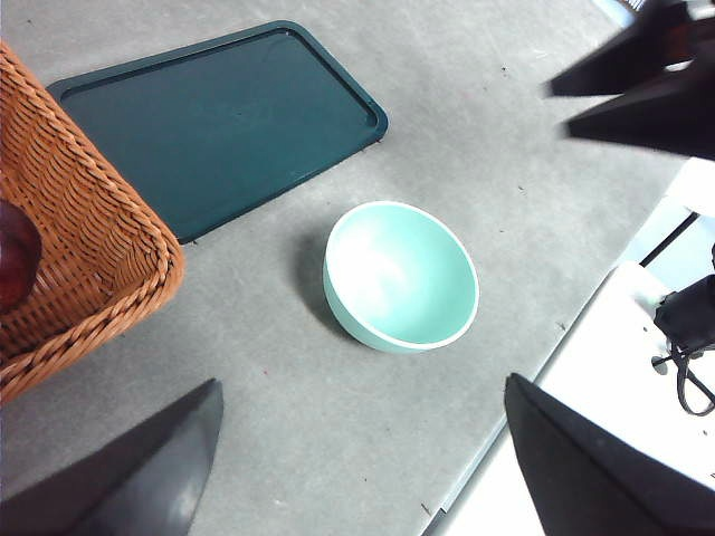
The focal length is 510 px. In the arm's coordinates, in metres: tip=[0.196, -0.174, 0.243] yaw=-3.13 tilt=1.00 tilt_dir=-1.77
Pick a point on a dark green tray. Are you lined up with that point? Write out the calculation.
Dark green tray: pixel (211, 112)
Spot straight below the gripper: (249, 528)
Gap right in the picture ≈ -0.076 m
Gap up in the picture ≈ 0.315 m
Picture right, in the arm's axes = (cos(yaw), sin(yaw)) = (cos(-3.13), sin(-3.13)) = (-1.000, -0.012)
Picture up, in the arm's axes = (-sin(yaw), cos(yaw)) = (0.012, -1.000)
Move = gap right × picture right + gap up × picture up = -0.076 × (-1.000, -0.012) + 0.315 × (0.012, -1.000) = (0.080, -0.314) m
Target = tip + move = (0.196, -0.174) + (0.080, -0.314) = (0.276, -0.488) m
Distance to move = √(0.080² + (-0.314)²) = 0.324 m
Lined up (within 0.02 m)? 0.324 ≥ 0.02, so no
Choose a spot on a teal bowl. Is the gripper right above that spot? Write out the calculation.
Teal bowl: pixel (402, 276)
Spot straight below the gripper: (249, 528)
Gap right in the picture ≈ 0.103 m
Gap up in the picture ≈ 0.197 m
Picture right, in the arm's axes = (cos(yaw), sin(yaw)) = (cos(-3.13), sin(-3.13)) = (-1.000, -0.012)
Picture up, in the arm's axes = (-sin(yaw), cos(yaw)) = (0.012, -1.000)
Move = gap right × picture right + gap up × picture up = 0.103 × (-1.000, -0.012) + 0.197 × (0.012, -1.000) = (-0.101, -0.198) m
Target = tip + move = (0.196, -0.174) + (-0.101, -0.198) = (0.095, -0.372) m
Distance to move = √((-0.101)² + (-0.198)²) = 0.222 m
Lined up (within 0.02 m)? 0.222 ≥ 0.02, so no
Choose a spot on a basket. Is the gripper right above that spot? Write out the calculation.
Basket: pixel (78, 246)
Spot straight below the gripper: (249, 528)
Gap right in the picture ≈ -0.133 m
Gap up in the picture ≈ 0.155 m
Picture right, in the arm's axes = (cos(yaw), sin(yaw)) = (cos(-3.13), sin(-3.13)) = (-1.000, -0.012)
Picture up, in the arm's axes = (-sin(yaw), cos(yaw)) = (0.012, -1.000)
Move = gap right × picture right + gap up × picture up = -0.133 × (-1.000, -0.012) + 0.155 × (0.012, -1.000) = (0.135, -0.153) m
Target = tip + move = (0.196, -0.174) + (0.135, -0.153) = (0.331, -0.327) m
Distance to move = √(0.135² + (-0.153)²) = 0.204 m
Lined up (within 0.02 m)? 0.204 ≥ 0.02, so no
